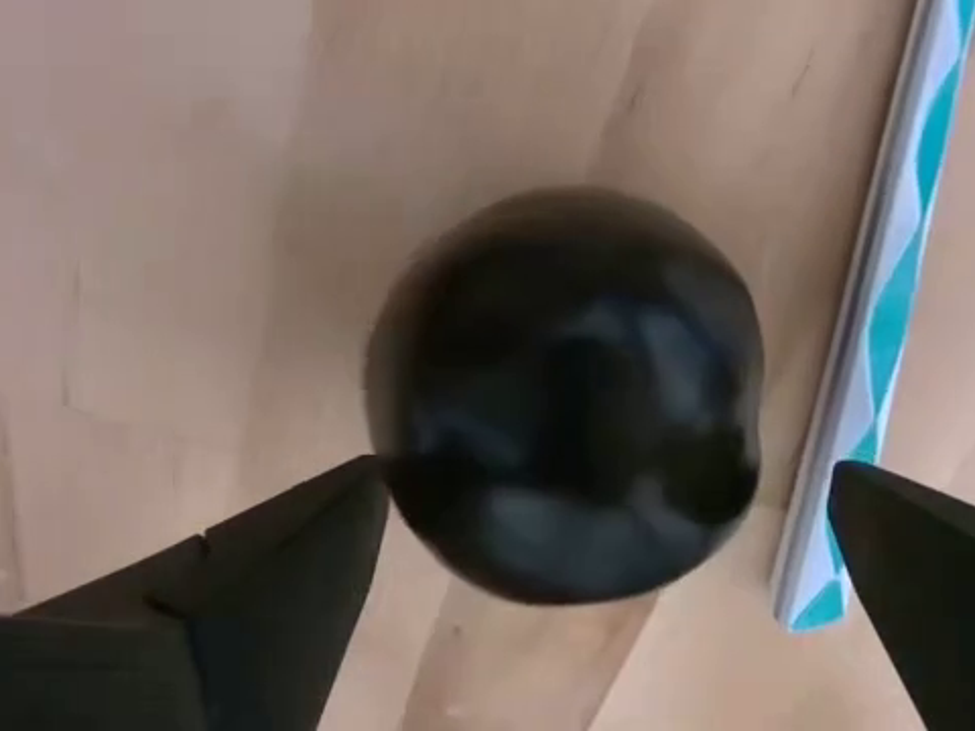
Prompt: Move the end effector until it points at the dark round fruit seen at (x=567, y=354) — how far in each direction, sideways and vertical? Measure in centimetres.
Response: left: 1.0 centimetres and up: 3.1 centimetres

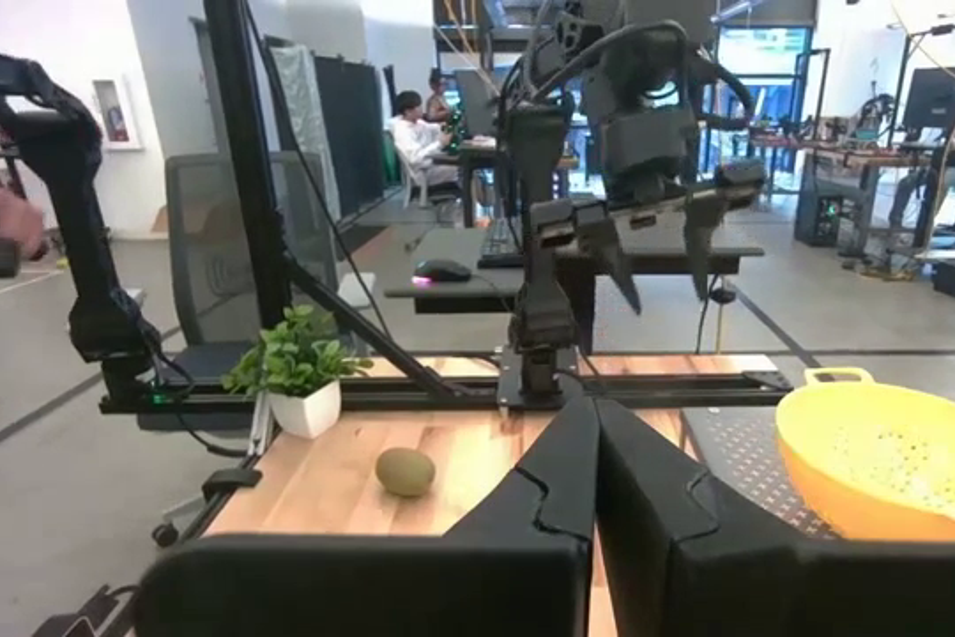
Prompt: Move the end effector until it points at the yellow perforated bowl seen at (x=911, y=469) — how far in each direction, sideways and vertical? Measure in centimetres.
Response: right: 25.2 centimetres and down: 18.9 centimetres

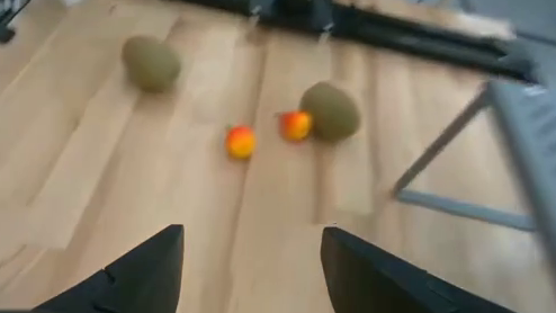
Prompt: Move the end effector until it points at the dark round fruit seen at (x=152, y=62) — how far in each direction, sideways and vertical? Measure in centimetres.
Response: left: 9.4 centimetres and up: 3.3 centimetres

